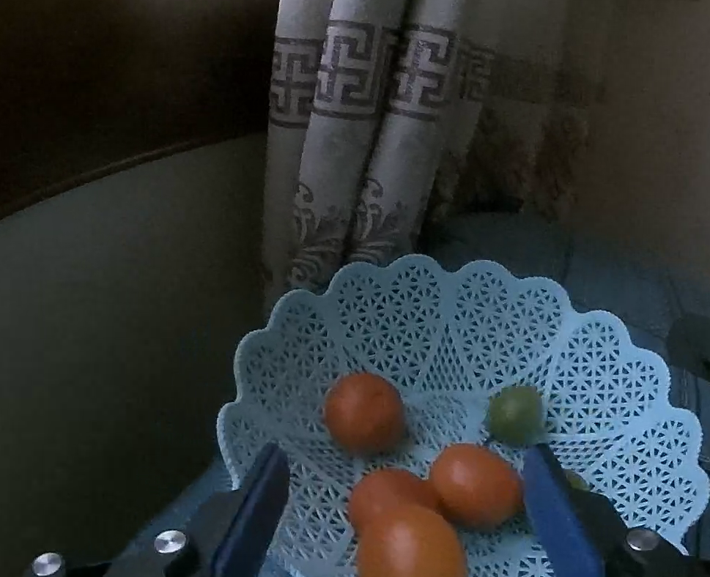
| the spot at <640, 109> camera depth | 88.1 centimetres |
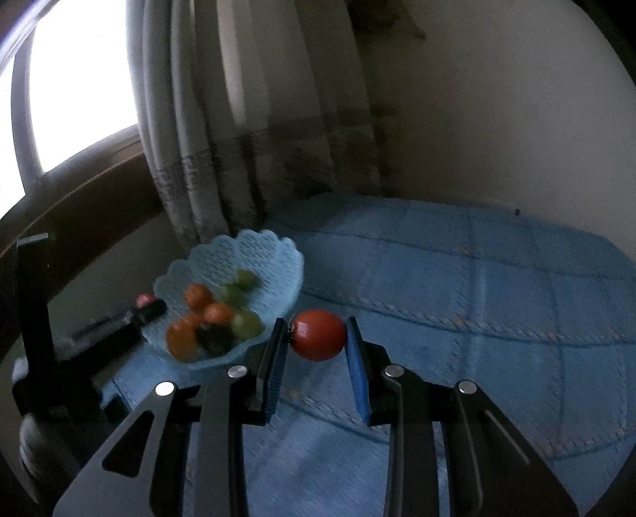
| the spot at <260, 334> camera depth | 24.4 centimetres |
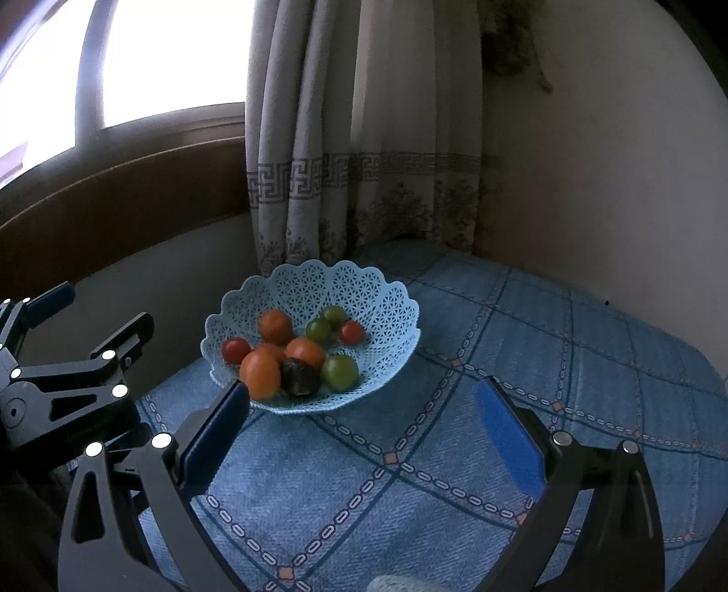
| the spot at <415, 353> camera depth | 29.8 centimetres |
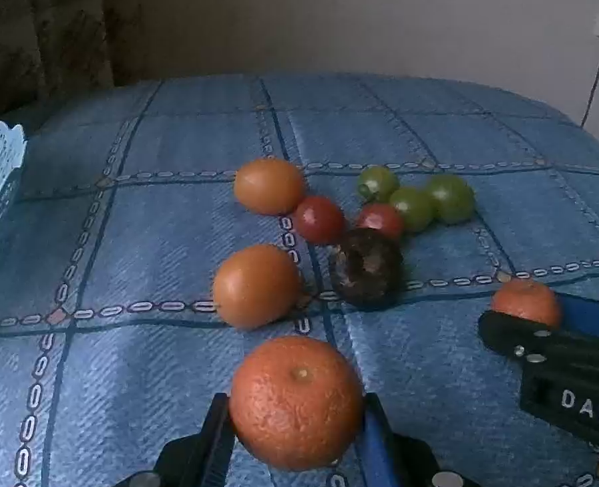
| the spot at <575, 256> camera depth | 22.5 centimetres |
